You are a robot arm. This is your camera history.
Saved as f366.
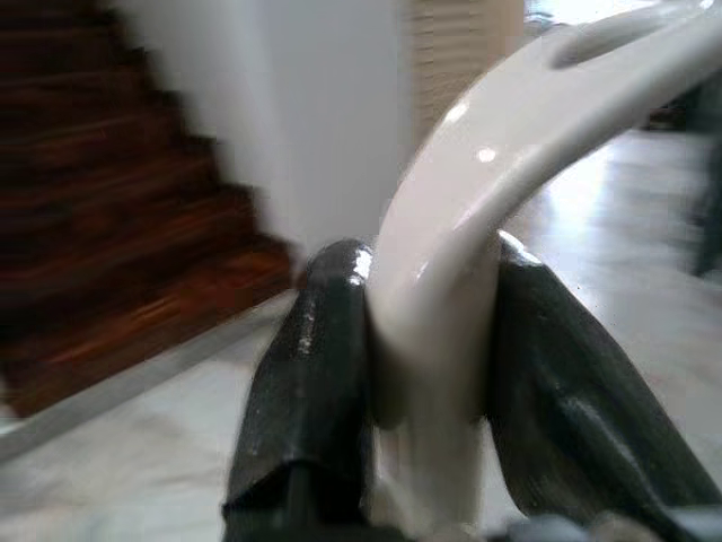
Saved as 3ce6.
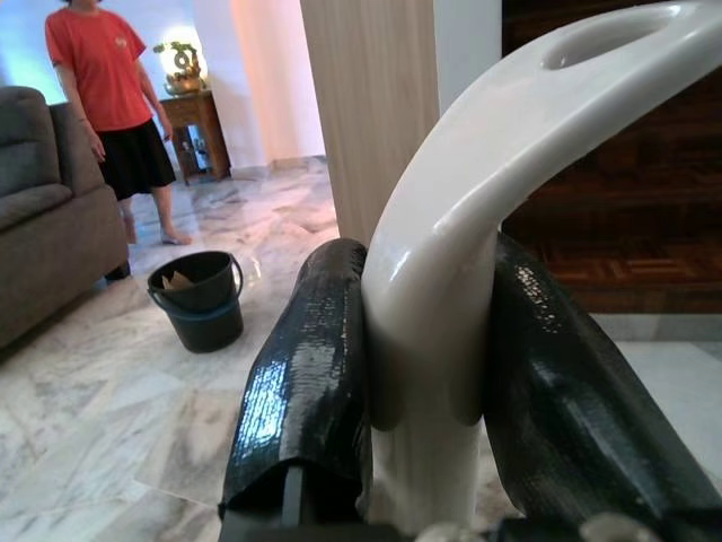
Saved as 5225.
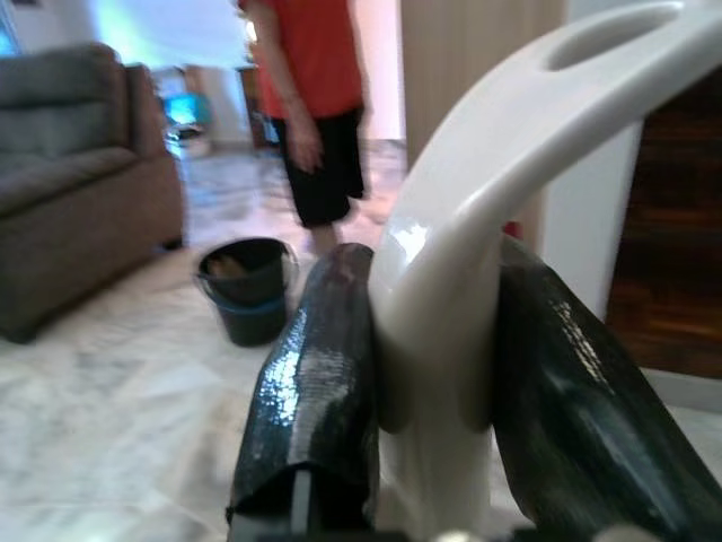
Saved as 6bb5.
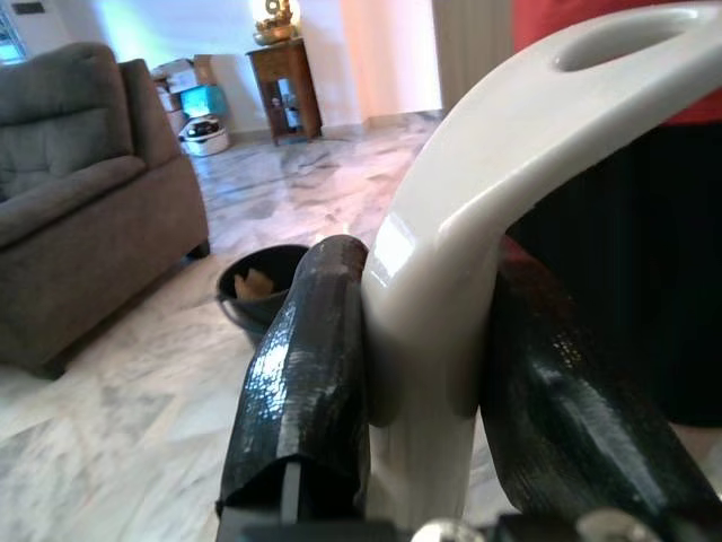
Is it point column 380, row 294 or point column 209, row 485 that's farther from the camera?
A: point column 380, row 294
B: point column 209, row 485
B: point column 209, row 485
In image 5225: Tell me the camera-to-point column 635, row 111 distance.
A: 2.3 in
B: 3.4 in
B: 3.4 in
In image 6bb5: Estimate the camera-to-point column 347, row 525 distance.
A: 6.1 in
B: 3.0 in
B: 3.0 in
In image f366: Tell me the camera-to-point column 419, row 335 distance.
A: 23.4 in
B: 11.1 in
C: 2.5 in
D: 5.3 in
C: 2.5 in
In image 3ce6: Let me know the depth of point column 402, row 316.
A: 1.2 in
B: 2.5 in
B: 2.5 in
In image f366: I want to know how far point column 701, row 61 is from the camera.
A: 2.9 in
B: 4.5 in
A: 2.9 in
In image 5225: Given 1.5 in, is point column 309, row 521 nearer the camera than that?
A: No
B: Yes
A: No
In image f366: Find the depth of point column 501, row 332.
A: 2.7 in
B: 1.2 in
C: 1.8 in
A: 2.7 in
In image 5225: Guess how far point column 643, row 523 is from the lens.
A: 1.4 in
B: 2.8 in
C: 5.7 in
B: 2.8 in
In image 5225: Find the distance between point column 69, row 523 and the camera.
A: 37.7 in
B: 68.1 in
A: 37.7 in
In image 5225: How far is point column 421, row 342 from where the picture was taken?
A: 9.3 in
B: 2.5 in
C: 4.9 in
B: 2.5 in
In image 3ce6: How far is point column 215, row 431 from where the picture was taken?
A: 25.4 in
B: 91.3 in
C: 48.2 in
C: 48.2 in
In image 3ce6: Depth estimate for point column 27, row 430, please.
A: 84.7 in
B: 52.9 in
B: 52.9 in
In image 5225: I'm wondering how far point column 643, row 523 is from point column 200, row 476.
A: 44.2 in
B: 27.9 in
A: 44.2 in
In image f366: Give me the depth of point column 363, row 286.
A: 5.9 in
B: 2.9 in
B: 2.9 in
